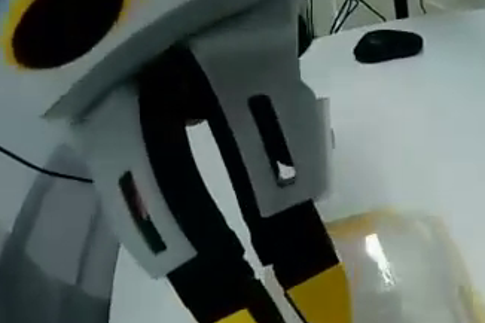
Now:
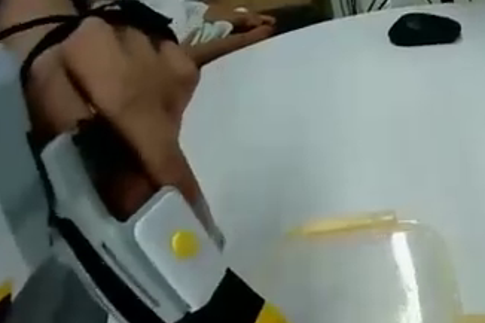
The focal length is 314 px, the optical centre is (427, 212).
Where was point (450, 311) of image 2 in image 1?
[456, 298]
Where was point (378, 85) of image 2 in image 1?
[352, 101]
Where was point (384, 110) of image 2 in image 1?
[362, 123]
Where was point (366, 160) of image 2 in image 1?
[352, 170]
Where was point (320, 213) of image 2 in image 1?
hidden
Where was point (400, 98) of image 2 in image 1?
[376, 111]
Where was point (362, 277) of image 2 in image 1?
[366, 279]
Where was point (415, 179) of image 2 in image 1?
[402, 182]
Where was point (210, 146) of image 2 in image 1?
hidden
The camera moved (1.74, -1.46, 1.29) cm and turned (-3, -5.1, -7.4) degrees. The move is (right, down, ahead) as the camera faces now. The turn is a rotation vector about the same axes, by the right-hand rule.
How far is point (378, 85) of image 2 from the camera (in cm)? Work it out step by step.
Same point in image 1: (352, 101)
Lens distortion: too large to triangulate
Estimated depth ≈ 34.4 cm
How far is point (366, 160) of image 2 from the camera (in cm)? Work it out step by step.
Same point in image 1: (352, 170)
Lens distortion: small
With the camera's turn undone = (352, 170) rotated by (3, 5.1, 7.4) degrees = (387, 147)
Parallax in x = 387 - 366 = 21 px
Pixels from centre = 387 - 427 = -40 px
Depth = (focal length * move right - pixels from centre * move ahead) / parallax = (314 * 1.74 - (-40) * 1.29) / 21 = (546.36 - (-51.6)) / 21 = 597.96 / 21 = 28.5 cm
